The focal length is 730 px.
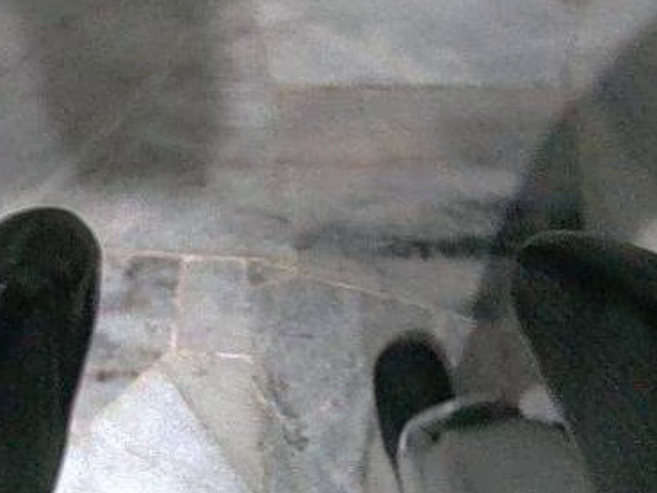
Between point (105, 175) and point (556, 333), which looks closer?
point (556, 333)

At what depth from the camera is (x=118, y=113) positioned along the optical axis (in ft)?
2.191

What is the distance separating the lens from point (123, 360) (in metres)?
0.655

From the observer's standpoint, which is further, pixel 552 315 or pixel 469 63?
pixel 469 63

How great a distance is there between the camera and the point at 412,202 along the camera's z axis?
0.647 m

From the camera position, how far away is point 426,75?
25.82 inches

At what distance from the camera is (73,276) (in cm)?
8.3

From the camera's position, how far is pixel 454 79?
65.5 centimetres

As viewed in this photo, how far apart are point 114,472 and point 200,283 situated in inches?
7.50

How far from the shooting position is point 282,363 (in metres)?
0.644

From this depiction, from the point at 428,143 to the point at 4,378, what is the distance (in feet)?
1.993

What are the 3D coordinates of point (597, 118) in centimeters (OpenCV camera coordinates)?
(23.5, -11.4, 65.0)

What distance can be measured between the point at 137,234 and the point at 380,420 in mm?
274

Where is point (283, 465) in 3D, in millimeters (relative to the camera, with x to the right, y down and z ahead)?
(-40, 192, 641)

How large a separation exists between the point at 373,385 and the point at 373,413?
0.079ft

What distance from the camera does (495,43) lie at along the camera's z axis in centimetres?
65.6

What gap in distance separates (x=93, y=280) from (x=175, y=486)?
605mm

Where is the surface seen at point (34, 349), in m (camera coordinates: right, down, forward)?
(-0.029, 0.010, 0.070)

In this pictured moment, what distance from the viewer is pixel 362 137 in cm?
65.3

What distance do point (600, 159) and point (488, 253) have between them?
0.128 m
